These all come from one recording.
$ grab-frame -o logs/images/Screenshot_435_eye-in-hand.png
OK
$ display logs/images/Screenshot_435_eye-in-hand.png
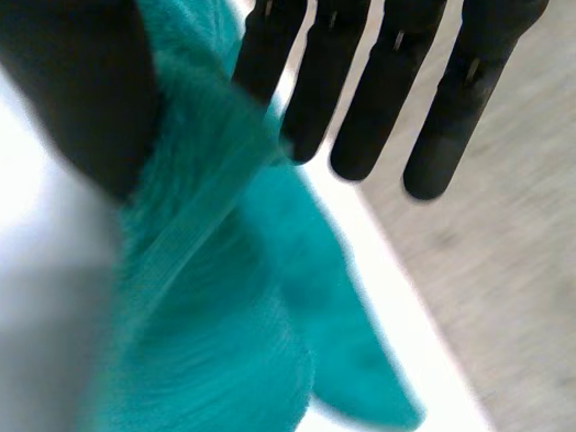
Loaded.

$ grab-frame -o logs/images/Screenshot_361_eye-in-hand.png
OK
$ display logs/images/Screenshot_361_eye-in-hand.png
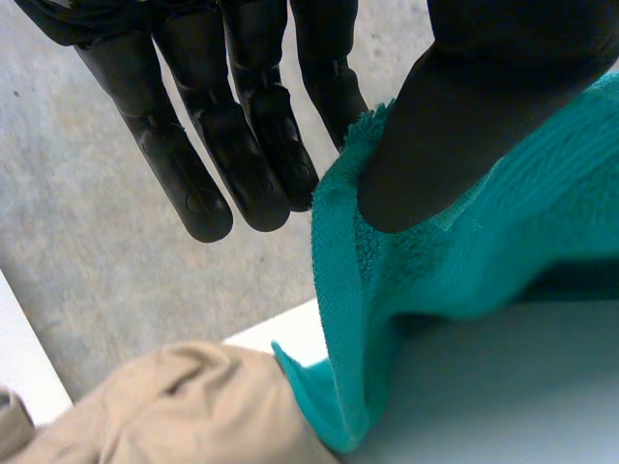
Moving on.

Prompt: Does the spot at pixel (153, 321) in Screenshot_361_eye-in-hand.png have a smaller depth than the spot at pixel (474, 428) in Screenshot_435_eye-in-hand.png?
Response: no

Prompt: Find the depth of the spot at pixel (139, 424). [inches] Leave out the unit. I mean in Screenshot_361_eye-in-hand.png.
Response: 10.6

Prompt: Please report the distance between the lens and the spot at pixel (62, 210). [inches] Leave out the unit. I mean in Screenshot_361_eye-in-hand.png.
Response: 22.5

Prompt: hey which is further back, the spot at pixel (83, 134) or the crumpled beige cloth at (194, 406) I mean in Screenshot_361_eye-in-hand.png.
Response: spot at pixel (83, 134)

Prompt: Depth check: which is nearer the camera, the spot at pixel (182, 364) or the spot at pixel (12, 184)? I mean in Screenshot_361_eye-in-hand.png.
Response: spot at pixel (182, 364)

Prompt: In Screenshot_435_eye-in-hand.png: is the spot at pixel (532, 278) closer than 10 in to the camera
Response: no

